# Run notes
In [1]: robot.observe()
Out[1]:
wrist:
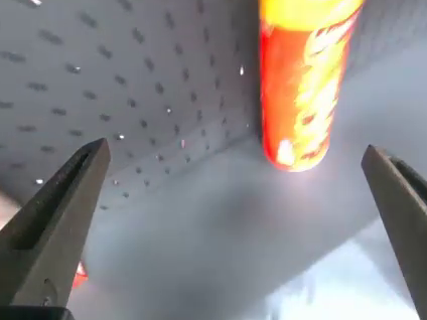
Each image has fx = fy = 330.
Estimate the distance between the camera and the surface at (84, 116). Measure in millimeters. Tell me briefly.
Roughly 250 millimeters from the viewpoint.
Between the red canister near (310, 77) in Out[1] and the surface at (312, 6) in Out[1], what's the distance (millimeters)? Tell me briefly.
56 millimeters or so.
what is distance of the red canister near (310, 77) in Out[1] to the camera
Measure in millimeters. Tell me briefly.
Estimated at 237 millimeters.
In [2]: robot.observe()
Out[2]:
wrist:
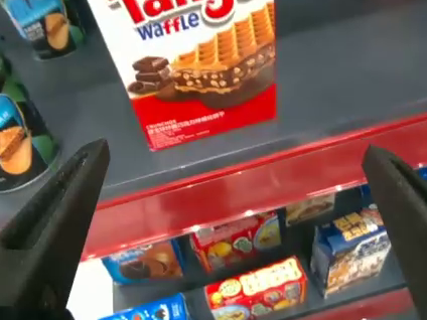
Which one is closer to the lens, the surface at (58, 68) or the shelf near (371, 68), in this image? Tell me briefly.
Looks like the shelf near (371, 68).
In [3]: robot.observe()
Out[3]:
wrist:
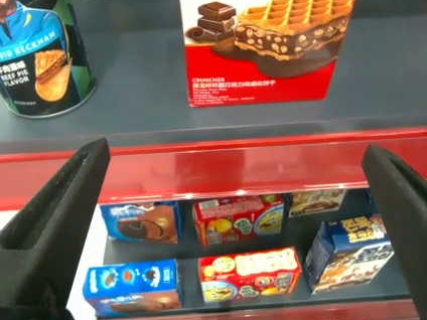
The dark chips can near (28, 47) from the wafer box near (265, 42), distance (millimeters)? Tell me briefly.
Best guess: 144 millimeters.
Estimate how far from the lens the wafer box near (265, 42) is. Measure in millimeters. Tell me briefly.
I'd say 199 millimeters.
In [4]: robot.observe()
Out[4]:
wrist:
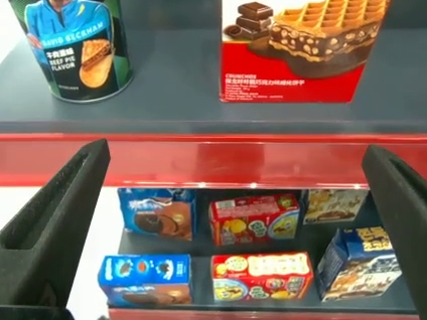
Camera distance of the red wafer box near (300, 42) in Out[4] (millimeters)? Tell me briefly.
Looks like 210 millimeters.
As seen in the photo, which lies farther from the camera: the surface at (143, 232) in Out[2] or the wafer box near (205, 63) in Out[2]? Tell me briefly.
the surface at (143, 232) in Out[2]
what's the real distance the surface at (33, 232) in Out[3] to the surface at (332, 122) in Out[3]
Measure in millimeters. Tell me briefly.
About 190 millimeters.
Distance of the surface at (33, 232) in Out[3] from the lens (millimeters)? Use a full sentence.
The camera is 85 millimeters from the surface at (33, 232) in Out[3].
